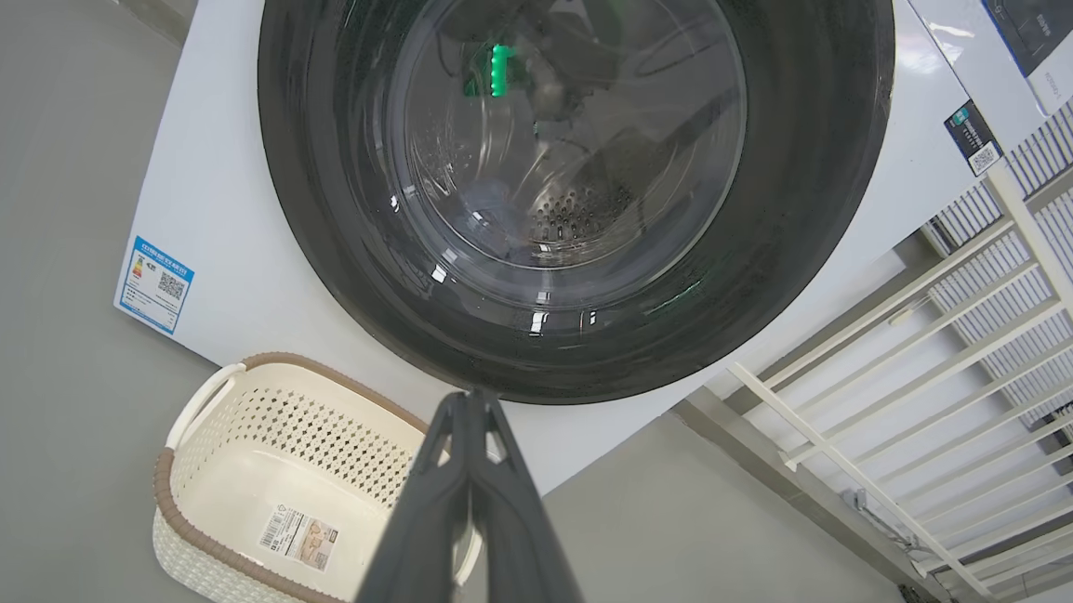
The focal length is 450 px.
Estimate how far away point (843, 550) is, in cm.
146.1
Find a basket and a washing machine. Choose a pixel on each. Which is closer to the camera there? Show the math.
Basket: at (290, 447), depth: about 51.4 cm
Washing machine: at (525, 198), depth: about 40.3 cm
Comparison: 40.3 < 51.4
Closer to the camera: washing machine
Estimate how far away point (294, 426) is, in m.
0.507
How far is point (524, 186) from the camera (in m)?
0.398
